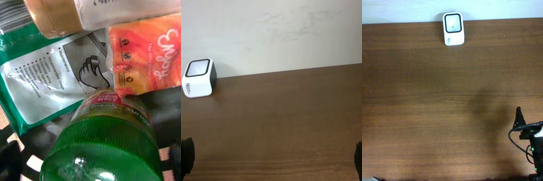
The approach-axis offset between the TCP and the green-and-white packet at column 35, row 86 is 0.061 meters.
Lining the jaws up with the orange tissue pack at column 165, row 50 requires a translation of 0.044 meters right and 0.050 meters up.
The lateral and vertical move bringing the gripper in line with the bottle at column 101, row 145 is 0.003 meters right and 0.019 meters up.
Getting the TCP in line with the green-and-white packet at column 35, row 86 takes 0.053 meters left and 0.013 meters up.
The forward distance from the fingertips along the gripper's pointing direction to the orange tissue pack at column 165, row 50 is 0.031 meters.
